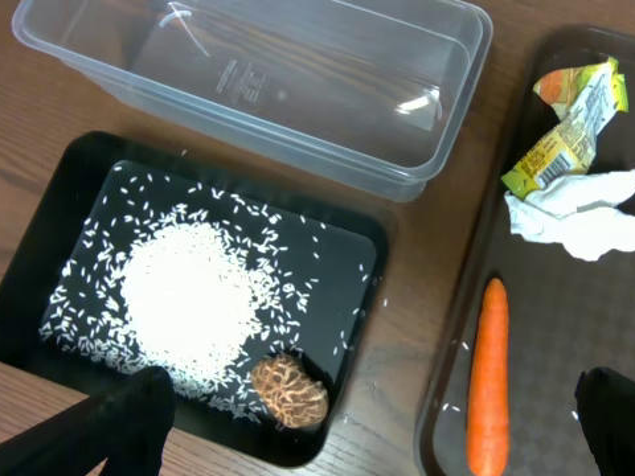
(1) Looking at this photo, which direction (right or left) should the gripper shift to line up with the black tray seen at x=289, y=448?
A: left
B: right
Solution: A: left
(2) Hey, is the orange carrot more than 58 centimeters away from the gripper's fingertips if you measure in a straight line?
A: No
B: Yes
Solution: A: No
(3) Which way along the image's horizontal axis does the white tissue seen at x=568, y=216 need to go to meet the black tray seen at x=289, y=448? Choose left or right.
A: right
B: left
Solution: B: left
(4) As the frame is displayed, does the orange carrot sit down or up from the white tissue?
A: up
B: down
Solution: B: down
(5) I need the image direction: is the black tray seen at x=289, y=448 up or down from the white tissue in this shot?
A: down
B: up
Solution: A: down
